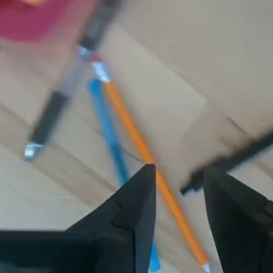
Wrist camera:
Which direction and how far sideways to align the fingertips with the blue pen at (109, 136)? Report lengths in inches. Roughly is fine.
2 inches to the left
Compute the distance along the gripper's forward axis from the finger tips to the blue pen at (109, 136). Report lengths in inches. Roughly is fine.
3 inches
